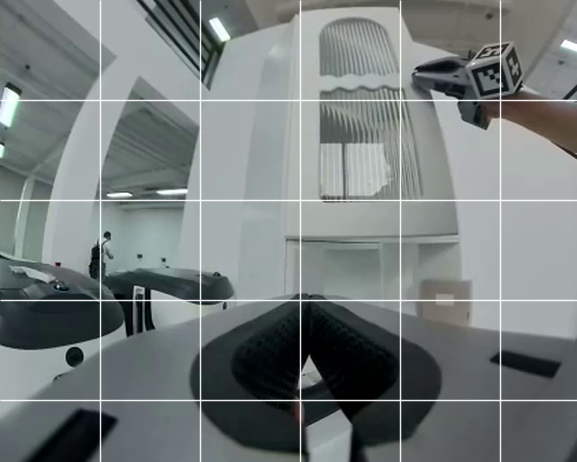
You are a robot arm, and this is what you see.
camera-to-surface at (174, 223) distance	540.6 centimeters
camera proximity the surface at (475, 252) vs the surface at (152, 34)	The surface at (475, 252)
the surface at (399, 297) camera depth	108.2 centimeters
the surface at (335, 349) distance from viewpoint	9.2 centimeters
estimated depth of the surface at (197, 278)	108.6 centimeters
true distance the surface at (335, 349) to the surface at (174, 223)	618.5 centimeters
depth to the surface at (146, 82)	115.8 centimeters
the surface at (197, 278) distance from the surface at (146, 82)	146.0 centimeters
